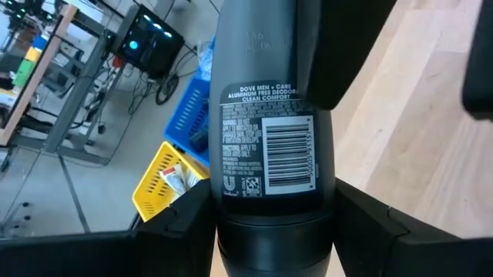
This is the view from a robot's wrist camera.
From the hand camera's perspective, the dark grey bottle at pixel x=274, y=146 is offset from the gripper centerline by 2.7 centimeters up.
